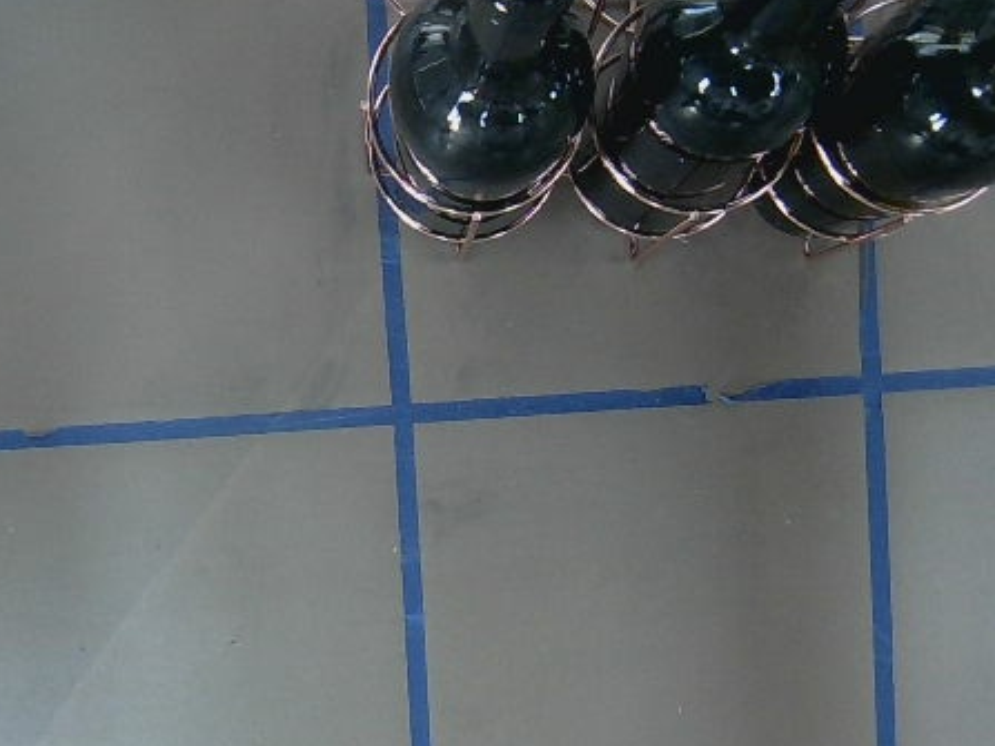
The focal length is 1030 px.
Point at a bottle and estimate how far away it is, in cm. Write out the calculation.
Location: (720, 76)
Opposite edges: (646, 18), (802, 125)
Span in the image = √((802 - 646)² + (125 - 18)²) = 189 px
Actual span ≈ 6.5 cm
Distance from the camera = focal length × actual span / span in the image = 1030 × 6.5 / 189 = 35.4 cm
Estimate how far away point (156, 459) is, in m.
0.521
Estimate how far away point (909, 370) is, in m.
0.521
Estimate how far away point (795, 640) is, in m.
0.528
